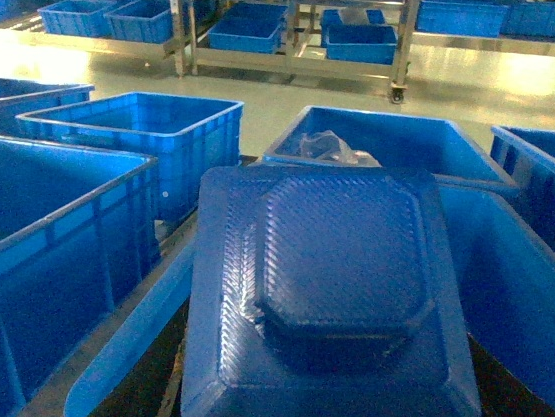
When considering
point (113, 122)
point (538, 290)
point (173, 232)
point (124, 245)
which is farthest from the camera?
point (113, 122)

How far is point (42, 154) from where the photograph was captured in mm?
583

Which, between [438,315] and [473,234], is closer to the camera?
[438,315]

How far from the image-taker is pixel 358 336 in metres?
0.059

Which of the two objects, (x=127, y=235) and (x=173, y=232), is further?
(x=173, y=232)

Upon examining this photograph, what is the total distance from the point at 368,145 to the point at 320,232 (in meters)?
0.934

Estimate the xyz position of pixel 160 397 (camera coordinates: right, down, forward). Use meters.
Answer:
(-0.019, 0.030, 0.064)

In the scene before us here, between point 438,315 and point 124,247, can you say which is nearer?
point 438,315

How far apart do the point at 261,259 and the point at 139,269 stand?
502 mm

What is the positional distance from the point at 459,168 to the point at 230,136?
503 millimetres

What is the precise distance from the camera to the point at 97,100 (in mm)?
917

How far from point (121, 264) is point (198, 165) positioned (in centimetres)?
32.4

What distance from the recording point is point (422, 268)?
6.4cm

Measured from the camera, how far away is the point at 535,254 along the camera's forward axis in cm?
37.2

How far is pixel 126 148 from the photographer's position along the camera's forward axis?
2.195 ft

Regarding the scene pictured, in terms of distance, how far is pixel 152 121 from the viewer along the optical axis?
107.0cm

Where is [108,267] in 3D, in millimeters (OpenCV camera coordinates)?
(-194, 68, 460)

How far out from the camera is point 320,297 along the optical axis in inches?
2.37

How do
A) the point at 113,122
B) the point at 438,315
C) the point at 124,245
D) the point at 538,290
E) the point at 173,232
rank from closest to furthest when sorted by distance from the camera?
the point at 438,315
the point at 538,290
the point at 124,245
the point at 173,232
the point at 113,122

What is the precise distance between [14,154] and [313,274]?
67.0 centimetres

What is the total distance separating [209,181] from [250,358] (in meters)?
0.030

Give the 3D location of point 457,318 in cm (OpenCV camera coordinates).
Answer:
(2.8, 1.7, 6.3)

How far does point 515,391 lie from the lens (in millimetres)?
64
